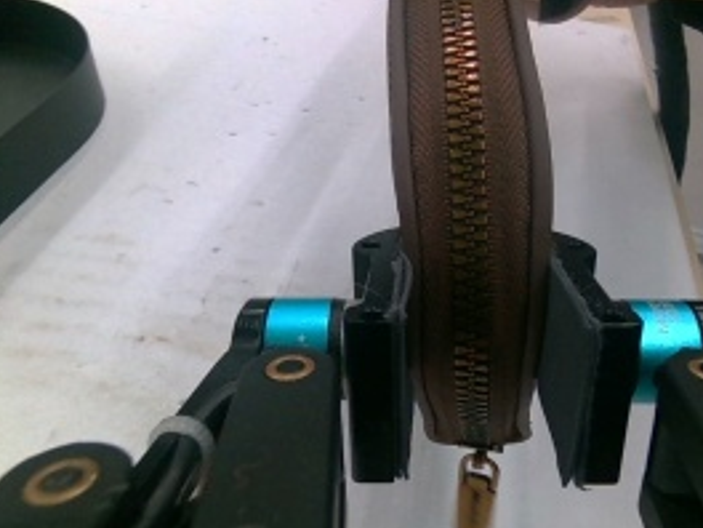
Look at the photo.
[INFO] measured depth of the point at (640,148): 303 mm
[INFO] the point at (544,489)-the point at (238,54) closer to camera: the point at (544,489)
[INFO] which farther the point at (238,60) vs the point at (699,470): the point at (238,60)
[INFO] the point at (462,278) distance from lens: 90 mm
